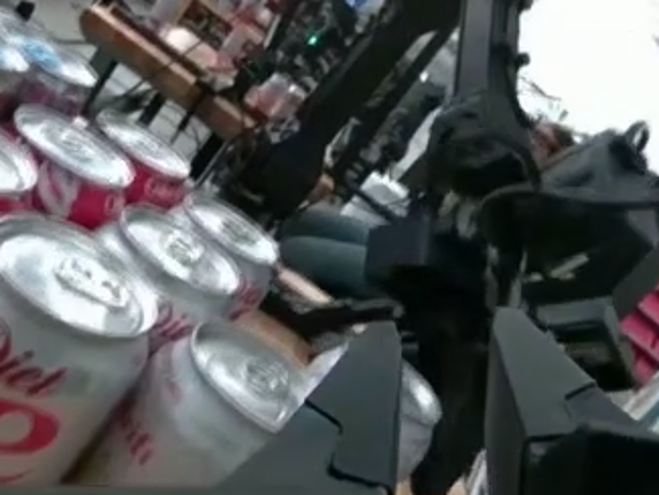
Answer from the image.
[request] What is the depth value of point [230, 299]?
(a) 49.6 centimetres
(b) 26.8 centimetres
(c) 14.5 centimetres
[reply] (b)
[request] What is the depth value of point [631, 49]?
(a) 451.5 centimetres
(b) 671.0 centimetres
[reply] (a)
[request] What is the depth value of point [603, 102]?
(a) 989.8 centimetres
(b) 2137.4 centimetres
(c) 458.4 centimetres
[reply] (c)
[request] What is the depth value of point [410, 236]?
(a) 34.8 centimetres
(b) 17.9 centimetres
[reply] (a)
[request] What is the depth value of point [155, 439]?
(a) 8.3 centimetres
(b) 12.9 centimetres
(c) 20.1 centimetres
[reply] (c)
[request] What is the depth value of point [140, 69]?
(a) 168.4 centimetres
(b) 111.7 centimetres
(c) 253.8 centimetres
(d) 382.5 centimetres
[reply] (a)
